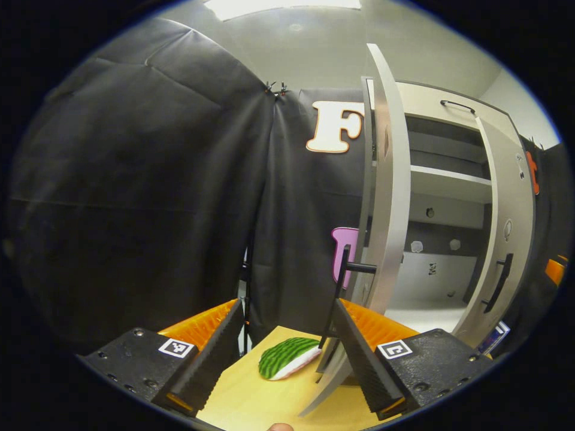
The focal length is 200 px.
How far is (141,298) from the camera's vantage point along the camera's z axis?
32.2 centimetres

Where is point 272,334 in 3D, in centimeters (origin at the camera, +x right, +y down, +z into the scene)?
(-7.0, 63.1, 73.5)

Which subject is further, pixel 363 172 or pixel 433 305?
pixel 363 172

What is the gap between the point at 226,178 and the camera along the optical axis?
1.921 feet

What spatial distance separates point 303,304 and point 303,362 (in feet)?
1.071

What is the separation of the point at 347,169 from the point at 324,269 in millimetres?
465

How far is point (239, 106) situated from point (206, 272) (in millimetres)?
672

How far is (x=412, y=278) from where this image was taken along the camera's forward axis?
0.536 metres

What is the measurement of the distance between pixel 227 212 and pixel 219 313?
1.773ft

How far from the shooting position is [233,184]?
641mm

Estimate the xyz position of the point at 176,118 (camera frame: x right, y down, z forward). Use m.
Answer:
(-0.272, -0.272, 0.358)

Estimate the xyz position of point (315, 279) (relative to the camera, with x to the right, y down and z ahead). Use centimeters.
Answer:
(11.9, 30.2, 75.3)

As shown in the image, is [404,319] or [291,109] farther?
[291,109]

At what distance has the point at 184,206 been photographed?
1.472 feet

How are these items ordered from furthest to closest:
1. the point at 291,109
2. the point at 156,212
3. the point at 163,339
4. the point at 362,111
the point at 291,109, the point at 362,111, the point at 156,212, the point at 163,339

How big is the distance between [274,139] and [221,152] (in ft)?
1.210

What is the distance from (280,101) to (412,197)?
0.848 metres

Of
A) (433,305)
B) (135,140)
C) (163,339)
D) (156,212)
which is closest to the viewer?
(163,339)

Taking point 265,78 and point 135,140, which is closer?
point 135,140

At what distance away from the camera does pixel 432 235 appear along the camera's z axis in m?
0.524

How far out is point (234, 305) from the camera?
132 mm

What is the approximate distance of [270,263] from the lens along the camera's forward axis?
79.9cm

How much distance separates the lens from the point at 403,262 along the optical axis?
0.557m
